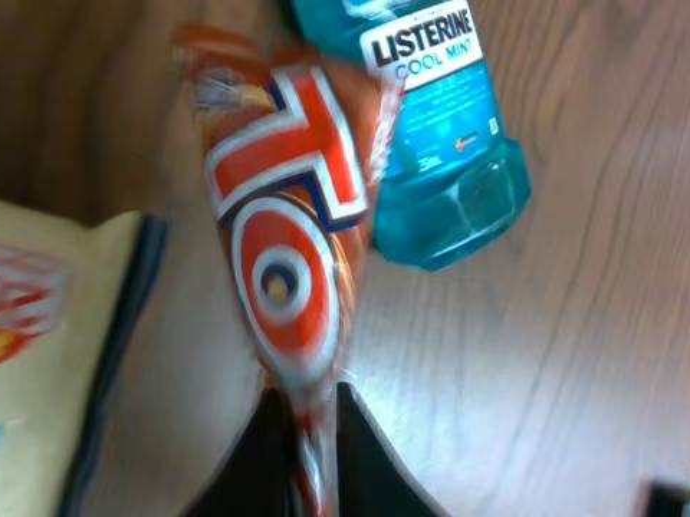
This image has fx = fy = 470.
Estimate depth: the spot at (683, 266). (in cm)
36.5
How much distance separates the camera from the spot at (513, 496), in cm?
27.7
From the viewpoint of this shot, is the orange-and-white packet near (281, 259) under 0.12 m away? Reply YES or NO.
YES
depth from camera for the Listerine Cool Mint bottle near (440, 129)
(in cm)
18.0
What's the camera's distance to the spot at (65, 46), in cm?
14.0
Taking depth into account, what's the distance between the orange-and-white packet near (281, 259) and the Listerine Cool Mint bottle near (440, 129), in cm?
12.2
